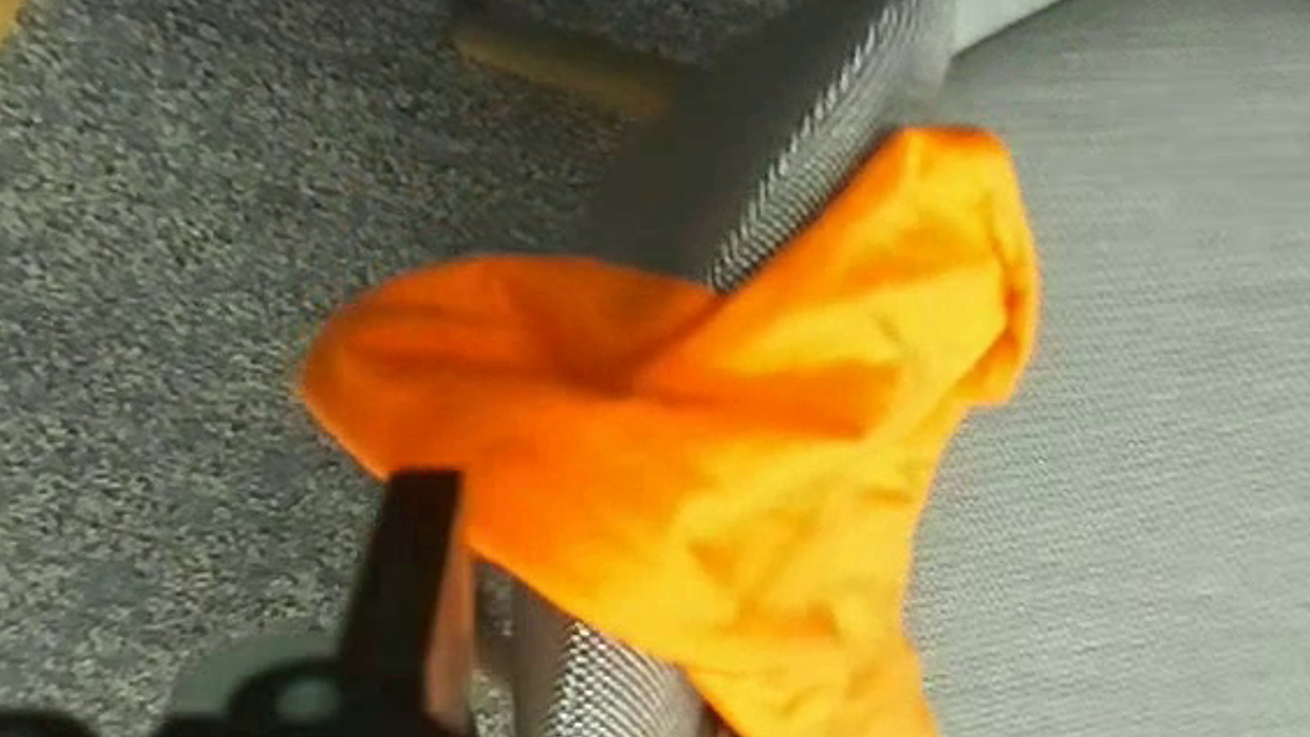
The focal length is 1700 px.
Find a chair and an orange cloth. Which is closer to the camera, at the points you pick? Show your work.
Chair: pixel (1253, 425), depth: about 71.0 cm
Orange cloth: pixel (719, 450), depth: about 35.0 cm
Depths: 35.0 < 71.0
Closer: orange cloth
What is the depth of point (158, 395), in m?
1.161
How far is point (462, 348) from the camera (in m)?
0.381
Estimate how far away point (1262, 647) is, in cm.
72.8
